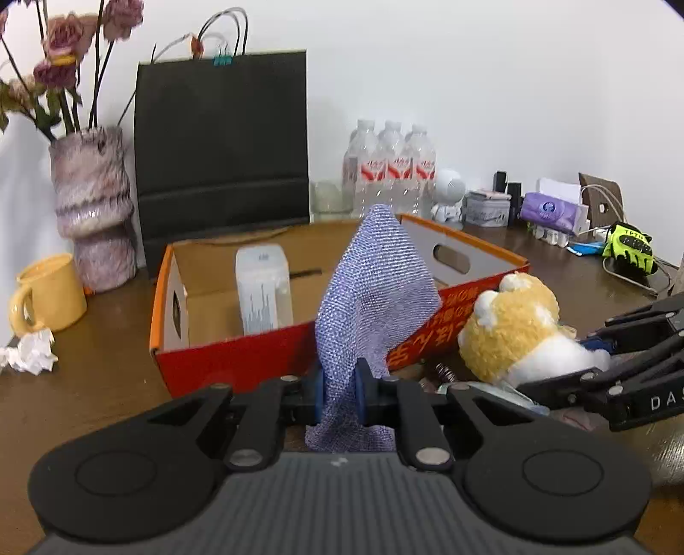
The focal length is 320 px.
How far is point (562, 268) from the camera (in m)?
0.475
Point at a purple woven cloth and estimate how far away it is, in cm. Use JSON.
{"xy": [376, 290], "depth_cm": 16.0}
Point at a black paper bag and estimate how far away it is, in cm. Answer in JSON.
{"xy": [222, 162], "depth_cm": 41.0}
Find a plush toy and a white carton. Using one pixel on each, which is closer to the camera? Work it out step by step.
Plush toy: pixel (509, 325), depth ≈ 16.9 cm
White carton: pixel (263, 290), depth ≈ 24.0 cm
Depths: 16.9 < 24.0
Closer to the camera: plush toy
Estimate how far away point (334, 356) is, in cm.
13.7
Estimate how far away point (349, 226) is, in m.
0.436
